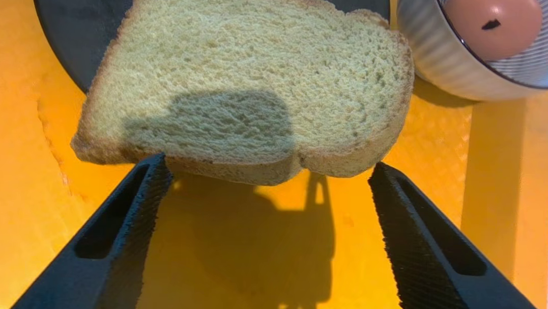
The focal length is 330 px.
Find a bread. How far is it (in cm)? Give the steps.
Position in the image: (258, 87)
Endpoints: (88, 92), (411, 92)
Apparent size = 411 − 88 = 323 px
Real size ≈ 12.7 cm
Distance = focal length × real size / apparent size = 330 × 12.7 / 323 = 13.0 cm
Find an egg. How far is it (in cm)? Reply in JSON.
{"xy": [497, 24], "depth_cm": 18.9}
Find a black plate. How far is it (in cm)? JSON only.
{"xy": [79, 22], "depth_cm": 16.4}
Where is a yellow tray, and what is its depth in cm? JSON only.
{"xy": [271, 281], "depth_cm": 18.1}
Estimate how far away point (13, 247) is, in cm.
15.6
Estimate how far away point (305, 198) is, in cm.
19.2
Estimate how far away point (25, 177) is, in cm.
16.2
